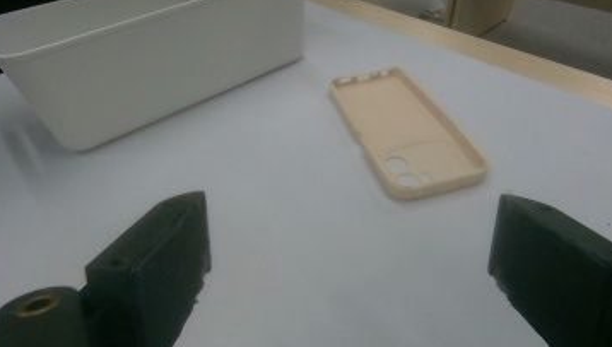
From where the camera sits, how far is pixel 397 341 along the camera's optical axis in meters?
0.20

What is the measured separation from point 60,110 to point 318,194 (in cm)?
21.3

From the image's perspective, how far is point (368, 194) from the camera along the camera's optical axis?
27.7cm

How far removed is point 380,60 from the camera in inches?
16.57

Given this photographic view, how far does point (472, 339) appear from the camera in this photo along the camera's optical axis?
7.67 inches

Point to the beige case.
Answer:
(407,135)

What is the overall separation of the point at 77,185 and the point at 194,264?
0.27m

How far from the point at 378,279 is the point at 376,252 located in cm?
2.0

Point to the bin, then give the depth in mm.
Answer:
(151, 58), 318 mm

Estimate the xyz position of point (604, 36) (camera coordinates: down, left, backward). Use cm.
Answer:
(-70.0, -152.6, -187.1)

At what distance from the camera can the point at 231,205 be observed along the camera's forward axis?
276 mm

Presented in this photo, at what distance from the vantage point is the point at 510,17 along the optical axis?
2100mm

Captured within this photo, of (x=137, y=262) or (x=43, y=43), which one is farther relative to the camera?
(x=43, y=43)

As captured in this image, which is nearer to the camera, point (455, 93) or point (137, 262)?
point (137, 262)

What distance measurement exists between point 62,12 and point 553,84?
500 mm

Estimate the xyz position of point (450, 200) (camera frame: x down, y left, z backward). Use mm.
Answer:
(20, -105, -266)

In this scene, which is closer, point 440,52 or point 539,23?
point 440,52

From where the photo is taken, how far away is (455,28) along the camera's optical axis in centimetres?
176.1

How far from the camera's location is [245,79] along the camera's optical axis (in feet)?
1.28
